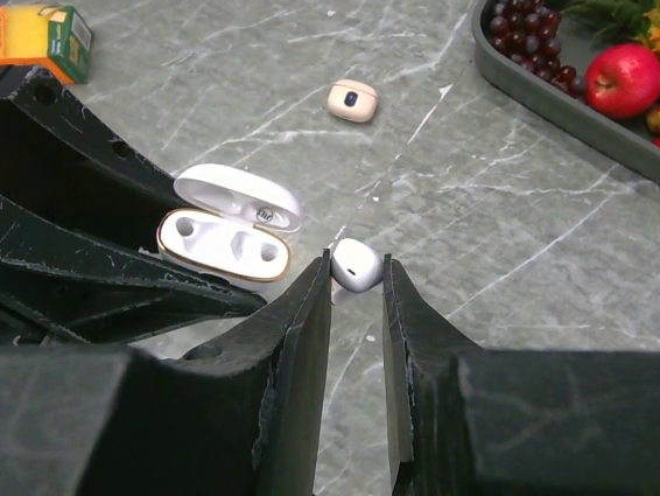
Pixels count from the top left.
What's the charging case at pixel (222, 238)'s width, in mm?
Around 44 millimeters, I'd say.
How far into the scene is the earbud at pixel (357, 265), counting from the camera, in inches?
It's roughly 5.4 inches from the lens.
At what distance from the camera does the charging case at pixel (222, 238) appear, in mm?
Somewhere near 186 millimeters.
